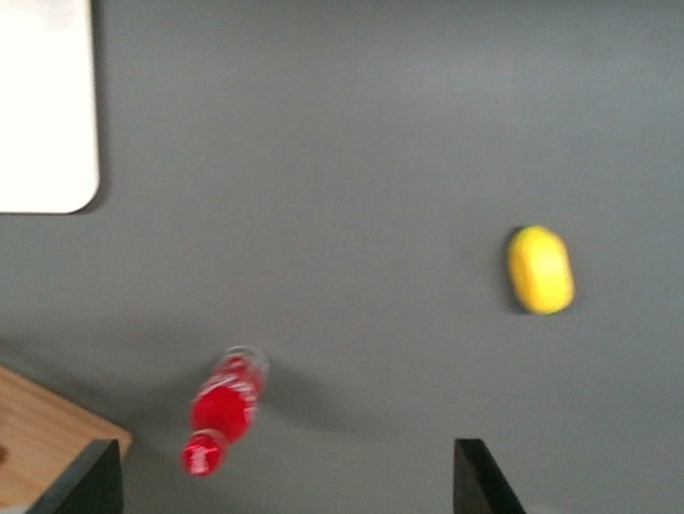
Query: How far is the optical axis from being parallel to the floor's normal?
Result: 10°.
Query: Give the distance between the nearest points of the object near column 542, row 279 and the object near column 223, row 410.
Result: 25.4 centimetres.
